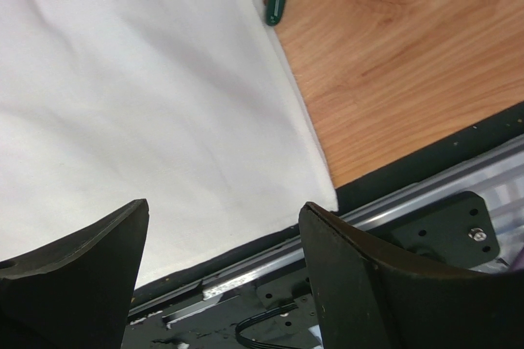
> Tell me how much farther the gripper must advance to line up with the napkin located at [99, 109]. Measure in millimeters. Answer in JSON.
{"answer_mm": 105}
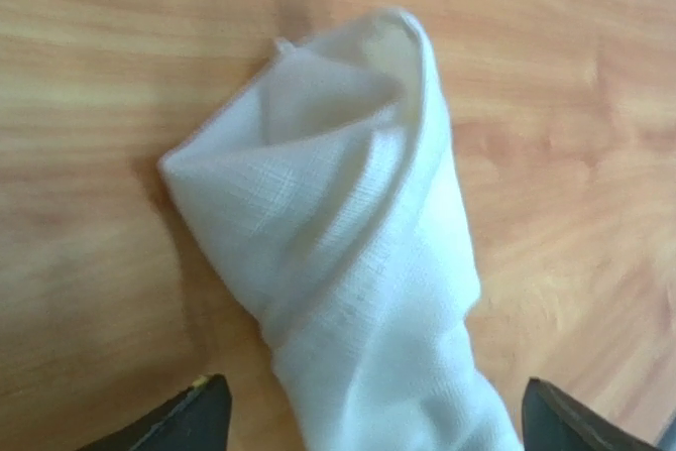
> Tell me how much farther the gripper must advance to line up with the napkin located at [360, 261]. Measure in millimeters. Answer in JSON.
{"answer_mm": 23}
